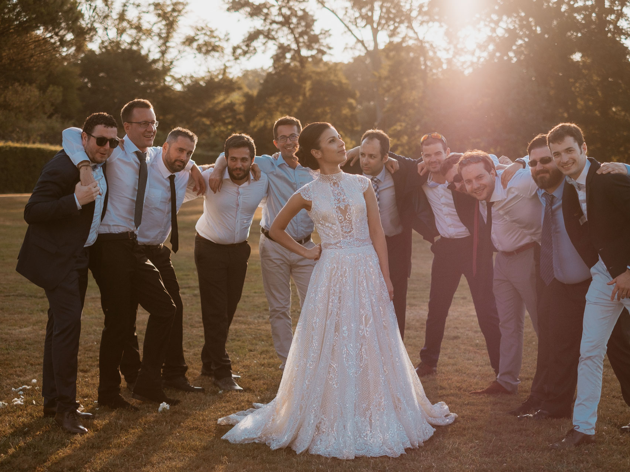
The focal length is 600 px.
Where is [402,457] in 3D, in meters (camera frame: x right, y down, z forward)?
(0.63, 1.59, 4.31)

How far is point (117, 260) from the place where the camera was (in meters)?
5.21

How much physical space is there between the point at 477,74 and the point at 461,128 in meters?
3.18

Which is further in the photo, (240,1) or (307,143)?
(240,1)

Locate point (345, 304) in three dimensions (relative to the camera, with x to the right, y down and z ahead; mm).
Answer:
(237, 527, 4653)

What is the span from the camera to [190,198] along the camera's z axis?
6734 millimetres

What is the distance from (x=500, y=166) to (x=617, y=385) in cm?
250

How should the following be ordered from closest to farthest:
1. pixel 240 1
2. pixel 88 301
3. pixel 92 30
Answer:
pixel 88 301 < pixel 92 30 < pixel 240 1

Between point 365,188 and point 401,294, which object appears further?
point 401,294

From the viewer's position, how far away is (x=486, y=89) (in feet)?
91.1

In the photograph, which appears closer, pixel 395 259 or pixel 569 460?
pixel 569 460

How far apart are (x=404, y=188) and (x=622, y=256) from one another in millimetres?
2641

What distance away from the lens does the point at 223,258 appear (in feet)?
20.7

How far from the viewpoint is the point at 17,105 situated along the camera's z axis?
31.6 meters

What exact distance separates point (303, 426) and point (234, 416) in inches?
33.9

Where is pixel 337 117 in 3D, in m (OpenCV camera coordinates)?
(1.42, -7.34, 37.32)

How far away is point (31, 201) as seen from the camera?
4603mm

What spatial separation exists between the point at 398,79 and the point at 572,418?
29.4 metres

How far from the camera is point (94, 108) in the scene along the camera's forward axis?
4255cm

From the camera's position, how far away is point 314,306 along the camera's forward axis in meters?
4.71

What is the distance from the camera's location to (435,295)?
21.8 feet

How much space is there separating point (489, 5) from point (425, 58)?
4200 millimetres

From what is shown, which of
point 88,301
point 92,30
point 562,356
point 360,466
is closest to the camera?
point 360,466
